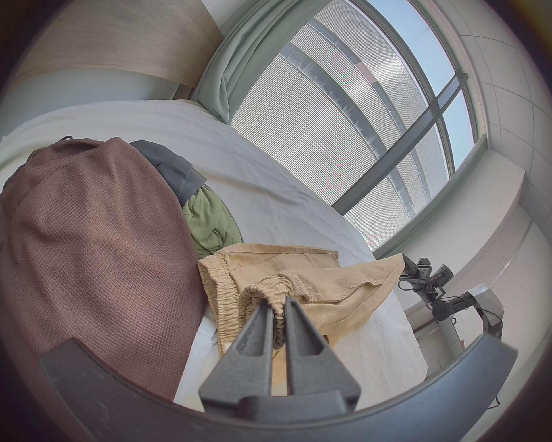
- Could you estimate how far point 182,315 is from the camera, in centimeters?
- 11.2 cm.
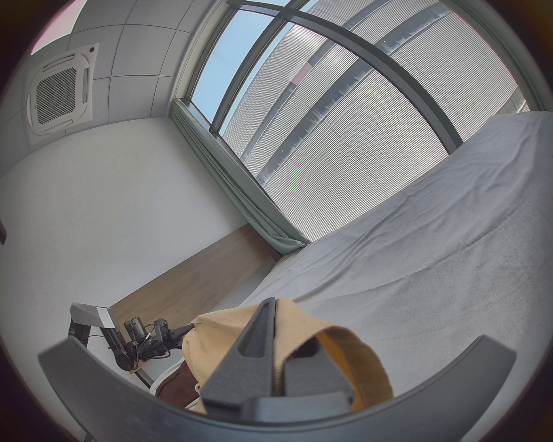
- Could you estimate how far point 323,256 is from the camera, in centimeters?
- 76.3 cm.
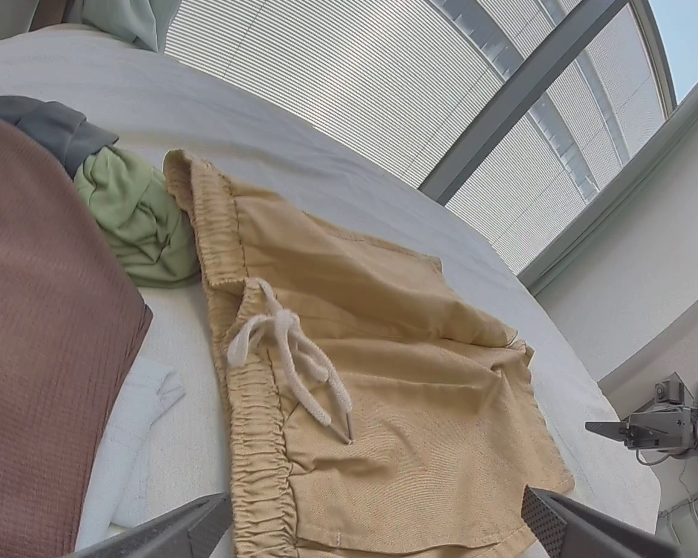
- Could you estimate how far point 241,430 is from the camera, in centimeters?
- 14.3 cm.
